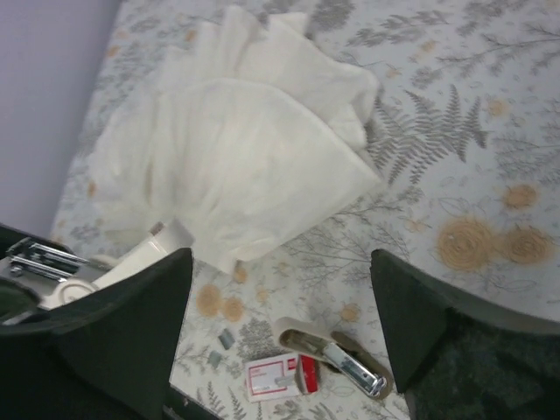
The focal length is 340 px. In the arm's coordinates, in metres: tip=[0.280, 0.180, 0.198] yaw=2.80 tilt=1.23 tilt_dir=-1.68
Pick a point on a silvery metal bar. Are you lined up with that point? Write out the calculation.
Silvery metal bar: pixel (350, 363)
Spot straight below the gripper: (401, 285)
Gap right in the picture ≈ -0.045 m
Gap up in the picture ≈ -0.065 m
Picture right, in the arm's axes = (cos(yaw), sin(yaw)) = (cos(2.80), sin(2.80)) = (-0.942, 0.335)
Picture up, in the arm's axes = (-sin(yaw), cos(yaw)) = (-0.335, -0.942)
Move = gap right · picture right + gap up · picture up = -0.045 · (-0.942, 0.335) + (-0.065) · (-0.335, -0.942) = (0.064, 0.046) m
New position = tip + move = (0.280, 0.180) + (0.064, 0.046) = (0.344, 0.226) m
Length of the move = √(0.064² + 0.046²) = 0.079 m
Lined up (within 0.02 m)? 0.079 ≥ 0.02, so no
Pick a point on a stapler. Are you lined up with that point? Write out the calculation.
Stapler: pixel (140, 249)
Spot straight below the gripper: (401, 285)
Gap right in the picture ≈ -0.061 m
Gap up in the picture ≈ 0.005 m
Picture right, in the arm's axes = (cos(yaw), sin(yaw)) = (cos(2.80), sin(2.80)) = (-0.942, 0.335)
Picture up, in the arm's axes = (-sin(yaw), cos(yaw)) = (-0.335, -0.942)
Move = gap right · picture right + gap up · picture up = -0.061 · (-0.942, 0.335) + 0.005 · (-0.335, -0.942) = (0.056, -0.025) m
New position = tip + move = (0.280, 0.180) + (0.056, -0.025) = (0.336, 0.155) m
Length of the move = √(0.056² + (-0.025)²) = 0.061 m
Lined up (within 0.02 m)? 0.061 ≥ 0.02, so no
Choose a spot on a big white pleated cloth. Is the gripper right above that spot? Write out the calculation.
Big white pleated cloth: pixel (236, 149)
Spot straight below the gripper: (401, 285)
Gap right in the picture ≈ -0.162 m
Gap up in the picture ≈ 0.159 m
Picture right, in the arm's axes = (cos(yaw), sin(yaw)) = (cos(2.80), sin(2.80)) = (-0.942, 0.335)
Picture up, in the arm's axes = (-sin(yaw), cos(yaw)) = (-0.335, -0.942)
Move = gap right · picture right + gap up · picture up = -0.162 · (-0.942, 0.335) + 0.159 · (-0.335, -0.942) = (0.099, -0.204) m
New position = tip + move = (0.280, 0.180) + (0.099, -0.204) = (0.379, -0.024) m
Length of the move = √(0.099² + (-0.204)²) = 0.227 m
Lined up (within 0.02 m)? 0.227 ≥ 0.02, so no
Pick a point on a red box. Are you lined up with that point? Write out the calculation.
Red box: pixel (278, 376)
Spot straight below the gripper: (401, 285)
Gap right in the picture ≈ -0.120 m
Gap up in the picture ≈ -0.082 m
Picture right, in the arm's axes = (cos(yaw), sin(yaw)) = (cos(2.80), sin(2.80)) = (-0.942, 0.335)
Picture up, in the arm's axes = (-sin(yaw), cos(yaw)) = (-0.335, -0.942)
Move = gap right · picture right + gap up · picture up = -0.120 · (-0.942, 0.335) + (-0.082) · (-0.335, -0.942) = (0.141, 0.037) m
New position = tip + move = (0.280, 0.180) + (0.141, 0.037) = (0.421, 0.217) m
Length of the move = √(0.141² + 0.037²) = 0.146 m
Lined up (within 0.02 m)? 0.146 ≥ 0.02, so no
